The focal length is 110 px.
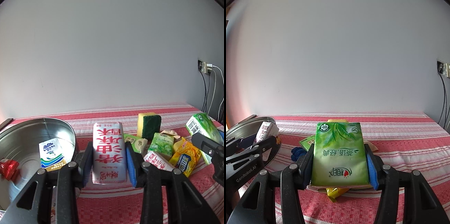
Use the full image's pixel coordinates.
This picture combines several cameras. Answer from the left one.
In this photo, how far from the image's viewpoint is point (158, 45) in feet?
1.267

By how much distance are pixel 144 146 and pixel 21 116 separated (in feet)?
1.943

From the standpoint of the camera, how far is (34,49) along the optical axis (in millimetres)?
308

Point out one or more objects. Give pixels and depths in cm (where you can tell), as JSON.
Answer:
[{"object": "round metal tin", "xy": [57, 123], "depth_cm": 23.4}, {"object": "Vinda tissue pack", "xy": [51, 155], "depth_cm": 16.5}, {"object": "red striped cloth", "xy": [112, 203], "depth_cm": 11.3}, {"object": "yellow packet", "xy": [185, 158], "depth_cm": 13.7}, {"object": "yellow-green sponge", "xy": [149, 126], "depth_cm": 23.0}, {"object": "red foil candy", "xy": [7, 168]}]

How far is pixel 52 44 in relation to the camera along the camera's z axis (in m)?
0.322

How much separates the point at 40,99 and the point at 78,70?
224mm

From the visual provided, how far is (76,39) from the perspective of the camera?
13.17 inches

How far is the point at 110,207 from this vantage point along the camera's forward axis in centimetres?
10.6

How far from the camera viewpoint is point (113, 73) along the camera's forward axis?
0.417 metres

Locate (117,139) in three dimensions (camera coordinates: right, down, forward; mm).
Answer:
(5, 27, 102)

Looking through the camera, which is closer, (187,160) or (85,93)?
(187,160)

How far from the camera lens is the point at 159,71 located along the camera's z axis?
0.440m

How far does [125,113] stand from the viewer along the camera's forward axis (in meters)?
0.413

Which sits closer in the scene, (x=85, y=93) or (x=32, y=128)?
(x=32, y=128)

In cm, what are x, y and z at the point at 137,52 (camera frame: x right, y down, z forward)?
(10.9, -25.5, 39.3)

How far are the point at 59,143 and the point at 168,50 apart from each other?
0.578 m

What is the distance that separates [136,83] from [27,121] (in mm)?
439

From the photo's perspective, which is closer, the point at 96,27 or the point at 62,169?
the point at 62,169
